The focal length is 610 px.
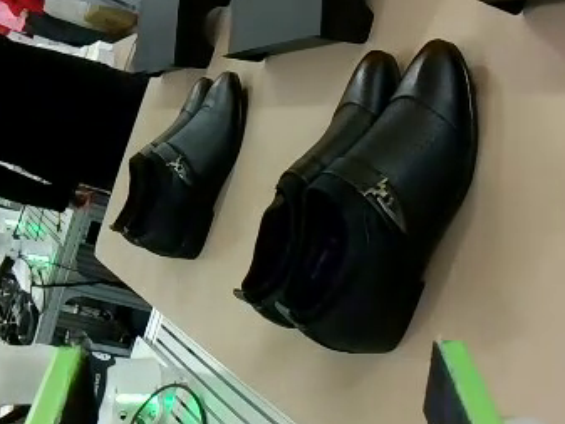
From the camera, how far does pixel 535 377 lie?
0.37 metres

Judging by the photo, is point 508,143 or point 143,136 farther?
point 143,136

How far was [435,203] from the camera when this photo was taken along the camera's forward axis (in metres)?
0.46

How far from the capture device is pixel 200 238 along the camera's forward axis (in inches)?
31.96

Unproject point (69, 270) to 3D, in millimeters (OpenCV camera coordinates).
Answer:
(-759, 214, 2074)

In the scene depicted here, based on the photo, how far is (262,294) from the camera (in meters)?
0.51

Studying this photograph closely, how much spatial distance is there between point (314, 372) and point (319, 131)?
26.4 cm

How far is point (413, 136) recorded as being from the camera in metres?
0.47

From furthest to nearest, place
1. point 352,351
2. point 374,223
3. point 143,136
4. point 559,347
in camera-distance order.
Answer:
point 143,136 → point 352,351 → point 374,223 → point 559,347

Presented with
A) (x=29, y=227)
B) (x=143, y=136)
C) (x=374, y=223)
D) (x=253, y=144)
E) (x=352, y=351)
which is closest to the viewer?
(x=374, y=223)

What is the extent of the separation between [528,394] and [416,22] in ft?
1.22

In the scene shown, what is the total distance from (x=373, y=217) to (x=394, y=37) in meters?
0.25

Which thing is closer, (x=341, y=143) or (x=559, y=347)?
(x=559, y=347)

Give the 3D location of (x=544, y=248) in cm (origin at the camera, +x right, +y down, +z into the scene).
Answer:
(18.3, 2.7, 39.8)

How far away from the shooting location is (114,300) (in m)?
2.17

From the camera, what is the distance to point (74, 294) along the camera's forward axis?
2.06m

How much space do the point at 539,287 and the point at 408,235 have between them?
0.349 ft

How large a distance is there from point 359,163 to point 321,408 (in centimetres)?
23.0

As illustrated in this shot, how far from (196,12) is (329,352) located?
0.65m

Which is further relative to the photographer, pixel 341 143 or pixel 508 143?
pixel 341 143

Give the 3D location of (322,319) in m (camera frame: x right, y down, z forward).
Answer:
(0.031, 0.080, 0.450)

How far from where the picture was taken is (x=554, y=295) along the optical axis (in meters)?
0.38

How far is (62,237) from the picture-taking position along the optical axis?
2.07 m
